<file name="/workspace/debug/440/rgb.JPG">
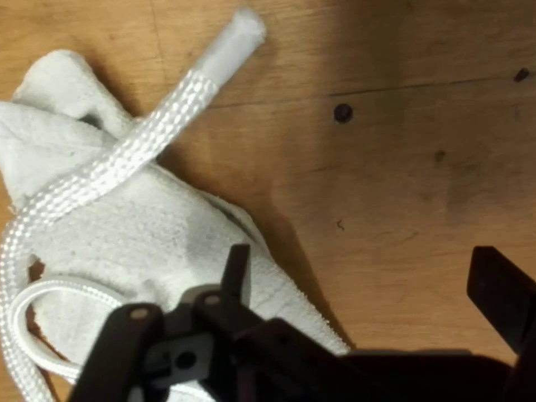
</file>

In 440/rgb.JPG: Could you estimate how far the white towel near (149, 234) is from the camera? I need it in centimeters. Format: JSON {"result_cm": 17.7}
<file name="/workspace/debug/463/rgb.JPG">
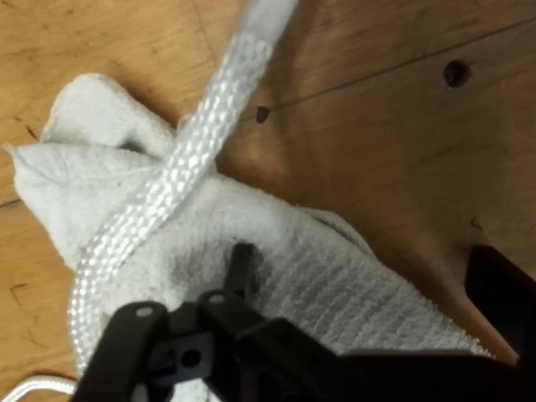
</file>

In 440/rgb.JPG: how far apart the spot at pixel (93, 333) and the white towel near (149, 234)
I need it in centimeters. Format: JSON {"result_cm": 5.3}
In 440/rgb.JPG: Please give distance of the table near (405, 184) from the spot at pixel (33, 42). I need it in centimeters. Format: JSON {"result_cm": 18.7}
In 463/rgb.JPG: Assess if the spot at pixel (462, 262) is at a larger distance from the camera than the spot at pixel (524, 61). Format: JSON {"result": true}
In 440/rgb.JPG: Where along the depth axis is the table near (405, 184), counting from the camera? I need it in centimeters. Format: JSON {"result_cm": 19.7}
